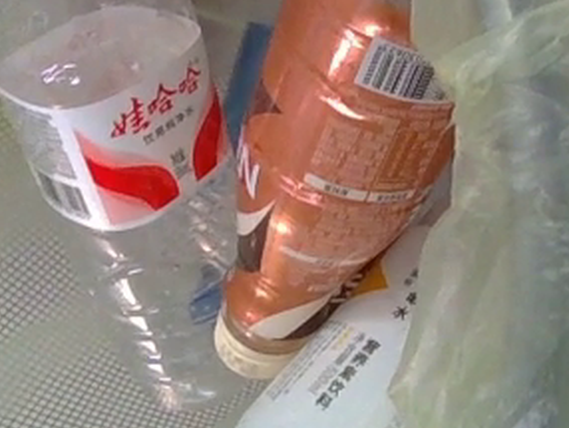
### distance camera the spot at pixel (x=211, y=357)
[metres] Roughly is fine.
0.33

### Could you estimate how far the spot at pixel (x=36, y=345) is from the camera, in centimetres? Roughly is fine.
32

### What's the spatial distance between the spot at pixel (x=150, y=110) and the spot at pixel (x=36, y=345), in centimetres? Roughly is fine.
13

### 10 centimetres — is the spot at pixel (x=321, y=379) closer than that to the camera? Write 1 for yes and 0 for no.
0

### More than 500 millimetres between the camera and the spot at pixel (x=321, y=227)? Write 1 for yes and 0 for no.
0

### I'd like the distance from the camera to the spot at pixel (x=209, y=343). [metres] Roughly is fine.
0.32

